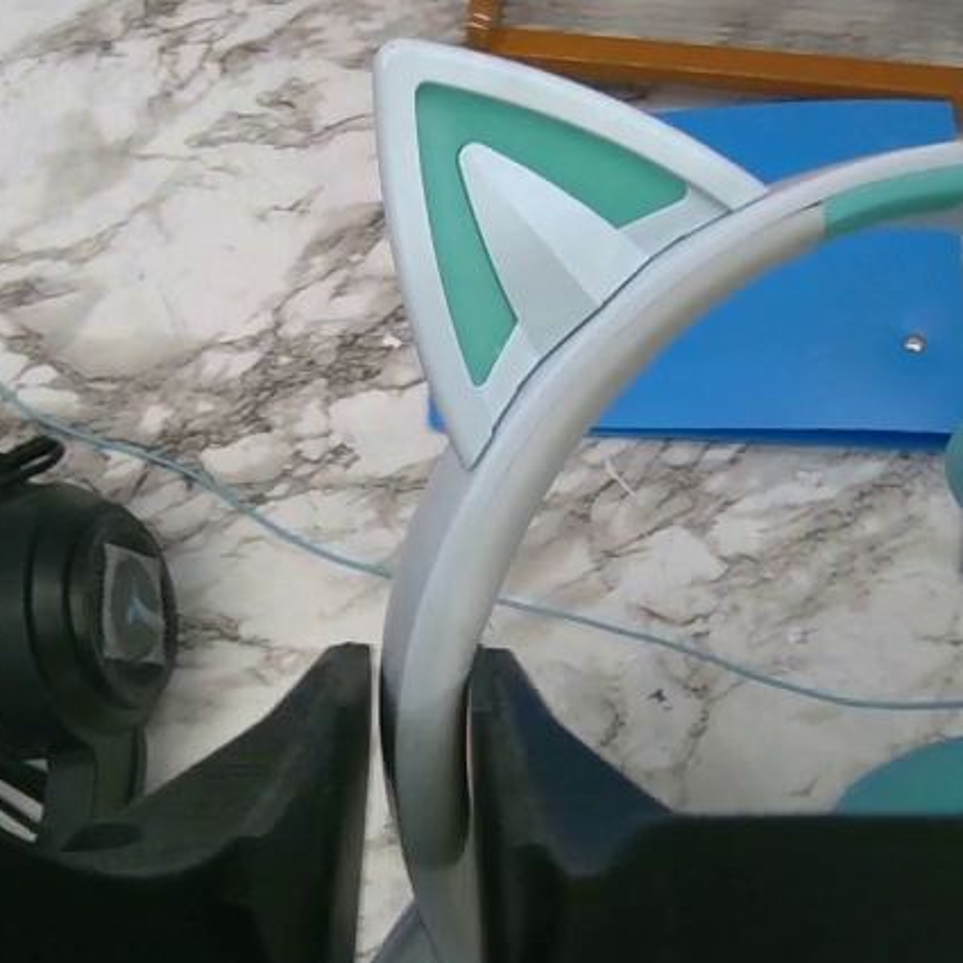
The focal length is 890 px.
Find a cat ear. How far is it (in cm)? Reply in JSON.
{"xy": [533, 191], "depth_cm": 12.0}
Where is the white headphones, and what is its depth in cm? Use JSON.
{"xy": [569, 232], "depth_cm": 12.0}
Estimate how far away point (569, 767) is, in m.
0.092
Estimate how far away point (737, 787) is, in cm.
34.8
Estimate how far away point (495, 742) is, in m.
0.099
